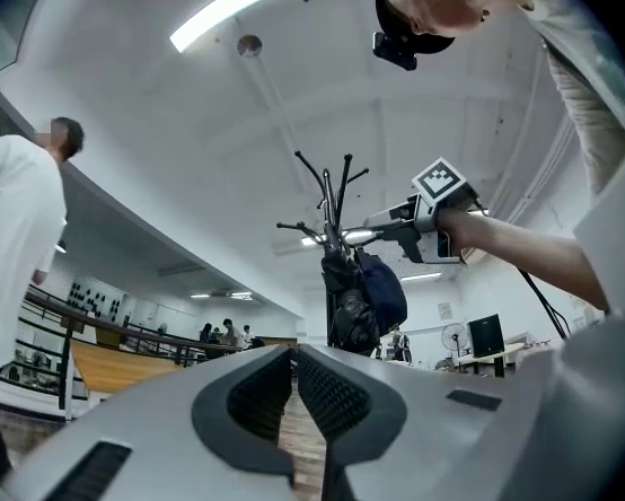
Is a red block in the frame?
No.

Tell me the distance from the camera to the point at [185, 214]. Round it.
2.1 m.

So how far away from us is the rack at [332, 200] in this picture? Round it.
0.6 m.

